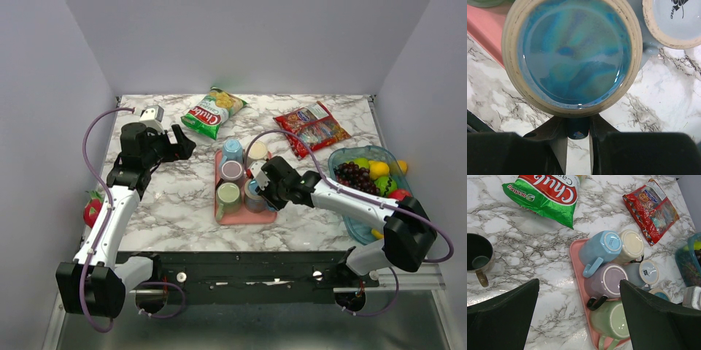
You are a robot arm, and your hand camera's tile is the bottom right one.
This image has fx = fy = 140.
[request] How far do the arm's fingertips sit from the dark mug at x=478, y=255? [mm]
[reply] 270 millimetres
